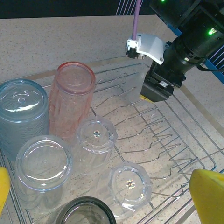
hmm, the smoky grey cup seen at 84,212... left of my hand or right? Left, I think.
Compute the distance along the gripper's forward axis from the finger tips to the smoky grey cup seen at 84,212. The smoky grey cup seen at 84,212: 4 cm.
